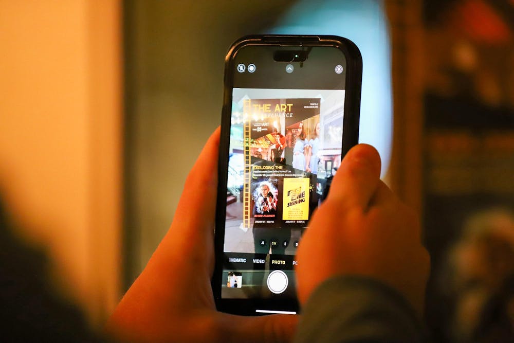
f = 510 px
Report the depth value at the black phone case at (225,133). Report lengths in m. The camera sees the black phone case at (225,133) at a depth of 0.275 m.
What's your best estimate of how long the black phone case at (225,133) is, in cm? The longest measurement of the black phone case at (225,133) is around 15.6 cm.
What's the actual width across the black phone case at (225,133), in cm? The physical width of the black phone case at (225,133) comes out to 6.8 cm.
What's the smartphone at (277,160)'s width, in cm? A grasp on the smartphone at (277,160) requires a jaw opening of about 6.3 cm.
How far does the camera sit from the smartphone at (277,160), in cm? The smartphone at (277,160) is at a depth of 27.9 cm.
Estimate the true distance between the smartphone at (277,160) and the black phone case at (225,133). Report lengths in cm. The estimated distance from the black phone case at (225,133) to the smartphone at (277,160) is 3.2 cm.
